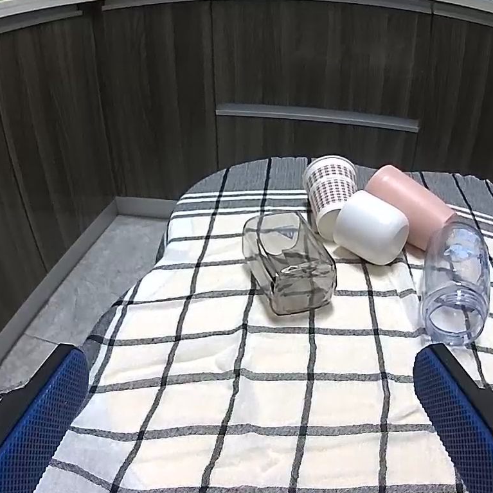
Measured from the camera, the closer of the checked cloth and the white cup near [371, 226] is the checked cloth.
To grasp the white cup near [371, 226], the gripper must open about 7.9 cm.
